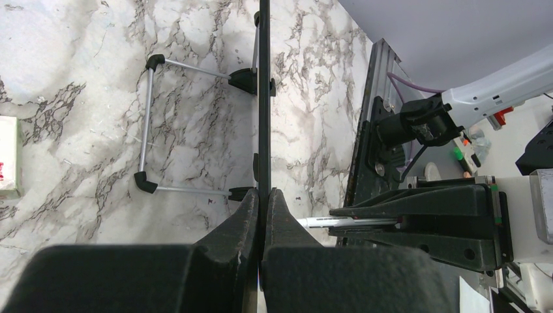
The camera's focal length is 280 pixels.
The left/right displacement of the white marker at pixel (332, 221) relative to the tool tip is 2.2 inches right.
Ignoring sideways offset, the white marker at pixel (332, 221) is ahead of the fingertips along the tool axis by 1.7 inches.
